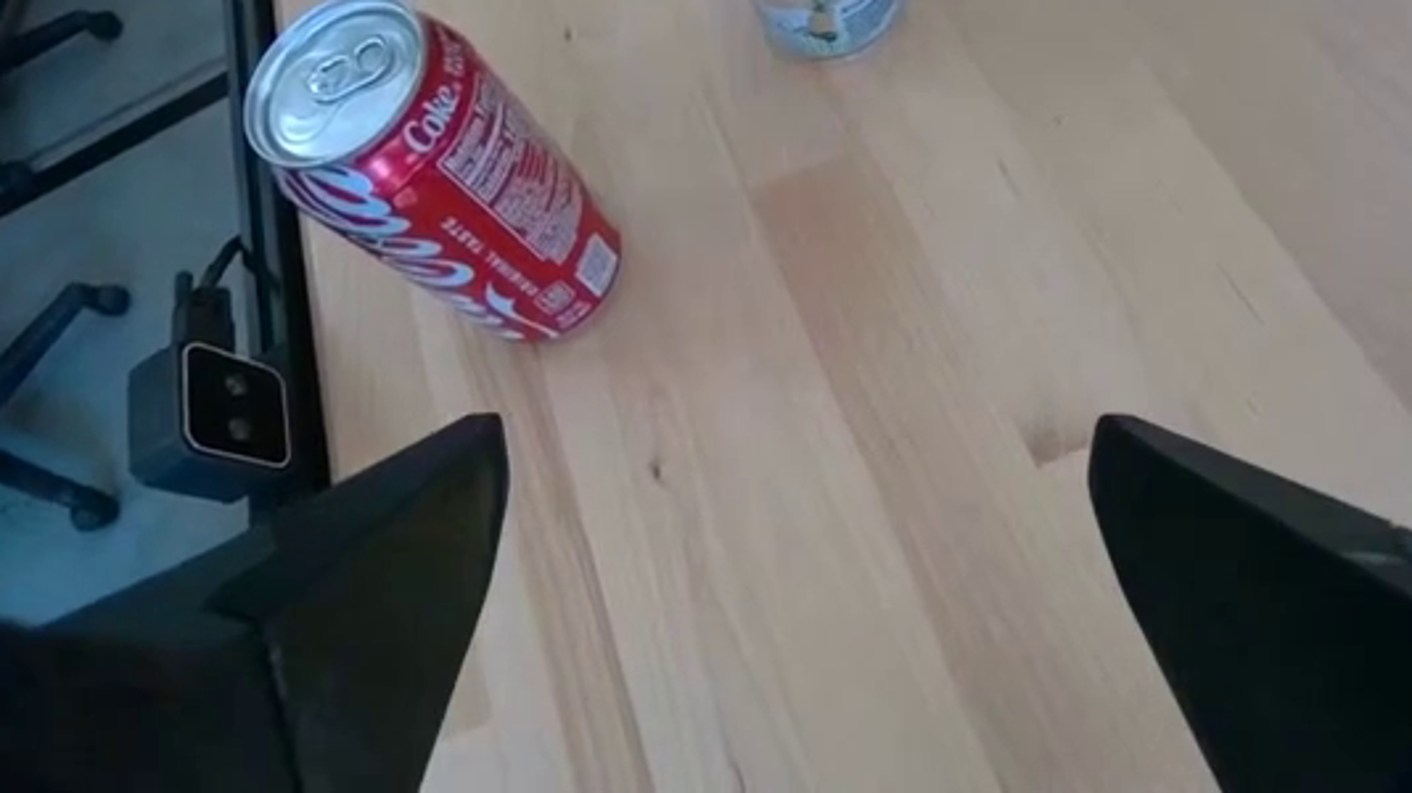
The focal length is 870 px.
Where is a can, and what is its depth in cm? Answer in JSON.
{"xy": [416, 159], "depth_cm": 22.1}
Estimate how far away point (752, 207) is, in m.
0.32
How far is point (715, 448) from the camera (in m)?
0.29
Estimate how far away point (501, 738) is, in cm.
27.3
